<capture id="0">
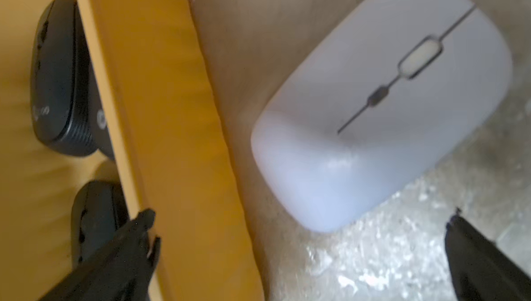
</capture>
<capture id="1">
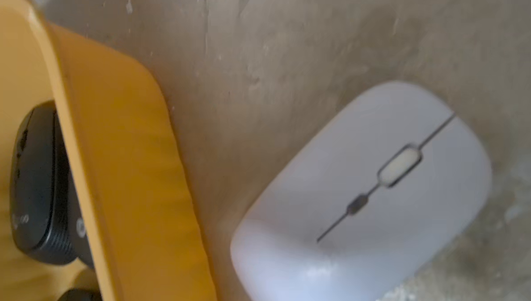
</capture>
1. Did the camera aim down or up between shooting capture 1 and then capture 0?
down
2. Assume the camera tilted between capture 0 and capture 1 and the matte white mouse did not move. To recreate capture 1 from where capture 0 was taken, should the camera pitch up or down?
up
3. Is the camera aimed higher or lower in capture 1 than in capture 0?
higher
